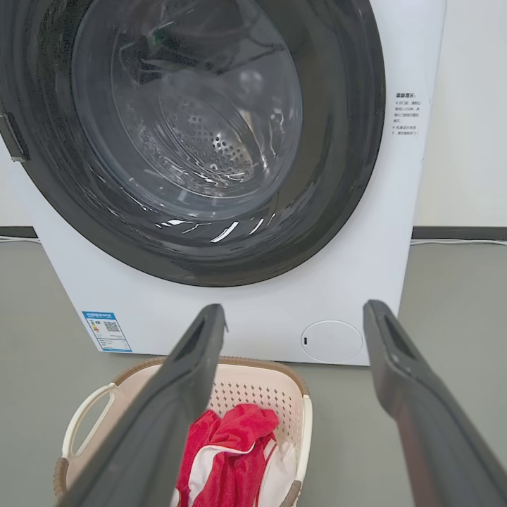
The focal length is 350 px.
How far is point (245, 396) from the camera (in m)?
0.587
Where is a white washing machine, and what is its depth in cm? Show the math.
Position in the image: (212, 120)
Edge pixels: (13, 182), (418, 182)
Size in the image = 418 - 13 = 405 px
Physical size ~ 62.8 cm
Depth = focal length * physical size / size in the image = 350 * 62.8 / 405 = 54.3 cm
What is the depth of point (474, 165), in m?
1.058
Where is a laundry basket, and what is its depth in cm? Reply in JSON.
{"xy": [262, 382], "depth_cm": 56.1}
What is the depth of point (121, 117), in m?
0.518
